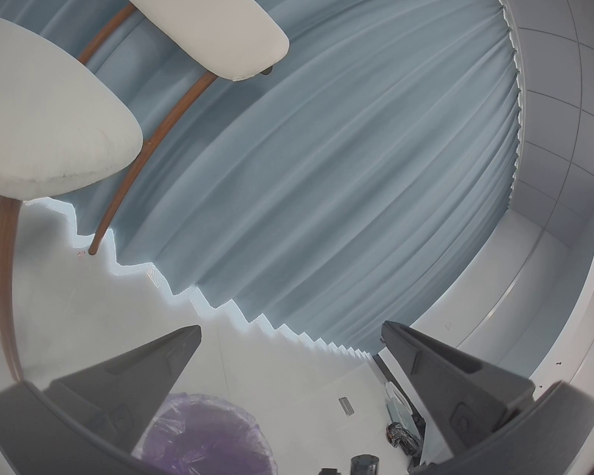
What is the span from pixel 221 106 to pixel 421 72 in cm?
82.1

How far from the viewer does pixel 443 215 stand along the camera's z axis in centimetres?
105.0

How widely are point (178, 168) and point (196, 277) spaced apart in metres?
0.395

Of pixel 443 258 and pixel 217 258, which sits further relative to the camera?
pixel 443 258

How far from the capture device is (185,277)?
0.569m

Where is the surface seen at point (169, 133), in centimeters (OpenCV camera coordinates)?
(-33.7, -27.6, 41.5)

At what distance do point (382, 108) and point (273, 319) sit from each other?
3.445 feet

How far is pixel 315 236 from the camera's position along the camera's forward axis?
0.780 meters

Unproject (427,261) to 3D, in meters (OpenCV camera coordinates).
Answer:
(0.951, 0.180, 1.266)

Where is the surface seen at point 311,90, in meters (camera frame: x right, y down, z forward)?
(0.048, -0.431, 0.487)

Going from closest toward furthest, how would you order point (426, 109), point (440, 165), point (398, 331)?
point (398, 331), point (426, 109), point (440, 165)

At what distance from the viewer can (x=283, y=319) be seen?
938 millimetres

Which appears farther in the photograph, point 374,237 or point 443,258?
point 443,258

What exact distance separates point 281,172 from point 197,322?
0.598 metres

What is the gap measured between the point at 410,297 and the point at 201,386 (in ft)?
5.285

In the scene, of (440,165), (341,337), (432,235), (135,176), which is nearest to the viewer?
(135,176)

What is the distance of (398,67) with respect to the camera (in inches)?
19.24

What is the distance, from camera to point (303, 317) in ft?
3.378

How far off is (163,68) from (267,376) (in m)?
1.090

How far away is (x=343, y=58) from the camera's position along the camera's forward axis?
0.443m

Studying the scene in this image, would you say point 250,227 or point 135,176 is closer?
point 135,176

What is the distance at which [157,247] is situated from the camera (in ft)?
1.787

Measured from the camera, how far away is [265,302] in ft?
2.644
